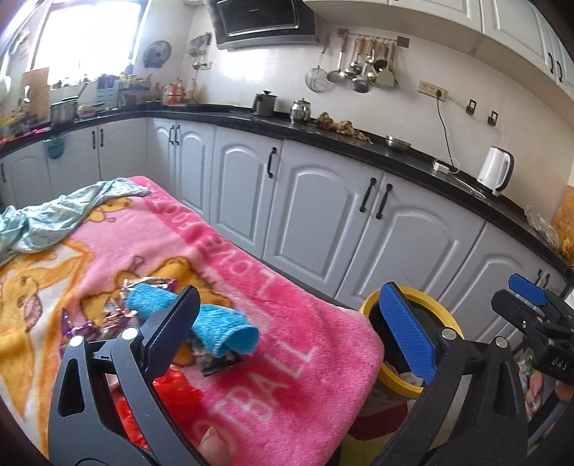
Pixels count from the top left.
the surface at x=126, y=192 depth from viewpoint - 0.48 m.
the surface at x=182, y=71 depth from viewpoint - 1.65 m.
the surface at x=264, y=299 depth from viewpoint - 0.31 m.
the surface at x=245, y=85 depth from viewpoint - 1.40 m.
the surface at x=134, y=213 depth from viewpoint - 0.42 m.
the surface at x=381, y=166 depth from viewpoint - 0.64 m.
